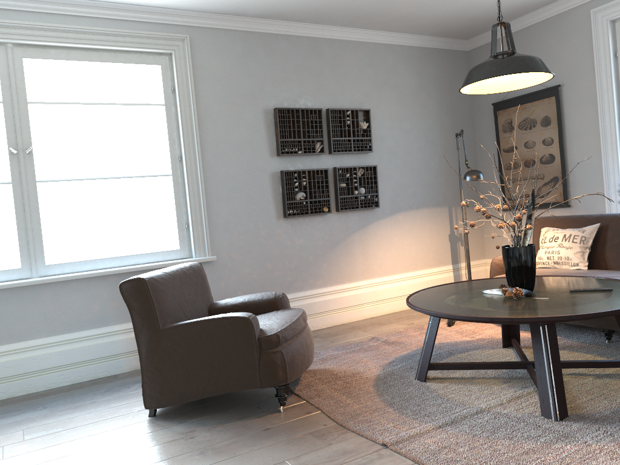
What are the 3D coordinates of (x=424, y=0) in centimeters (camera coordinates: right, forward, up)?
(96, 451, 192)

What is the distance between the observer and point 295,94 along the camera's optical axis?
15.8 ft

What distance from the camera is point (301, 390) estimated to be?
3.17m

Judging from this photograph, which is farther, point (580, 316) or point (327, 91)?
point (327, 91)

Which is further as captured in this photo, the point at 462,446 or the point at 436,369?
the point at 436,369

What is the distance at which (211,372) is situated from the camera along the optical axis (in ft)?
9.45

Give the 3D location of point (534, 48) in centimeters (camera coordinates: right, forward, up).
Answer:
(217, 517, 174)

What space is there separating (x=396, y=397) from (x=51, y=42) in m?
3.34

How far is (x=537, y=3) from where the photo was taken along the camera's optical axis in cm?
486

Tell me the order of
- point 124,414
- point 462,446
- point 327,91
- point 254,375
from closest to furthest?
point 462,446, point 254,375, point 124,414, point 327,91

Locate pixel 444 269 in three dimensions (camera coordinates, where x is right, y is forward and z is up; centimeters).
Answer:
(141, 563, -42)

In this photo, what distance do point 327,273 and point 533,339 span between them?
2540mm

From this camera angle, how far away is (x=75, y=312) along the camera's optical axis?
3880 millimetres

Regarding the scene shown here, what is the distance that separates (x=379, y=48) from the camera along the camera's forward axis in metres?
5.29

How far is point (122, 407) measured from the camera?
321cm

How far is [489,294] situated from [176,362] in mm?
1802

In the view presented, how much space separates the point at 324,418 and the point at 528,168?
3668 mm

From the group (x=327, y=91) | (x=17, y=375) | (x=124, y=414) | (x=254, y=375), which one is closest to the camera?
(x=254, y=375)

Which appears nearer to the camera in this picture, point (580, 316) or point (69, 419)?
point (580, 316)

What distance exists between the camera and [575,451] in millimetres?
2125

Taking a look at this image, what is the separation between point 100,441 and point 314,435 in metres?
1.10

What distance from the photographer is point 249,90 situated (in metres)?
4.59

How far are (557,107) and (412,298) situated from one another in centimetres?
291
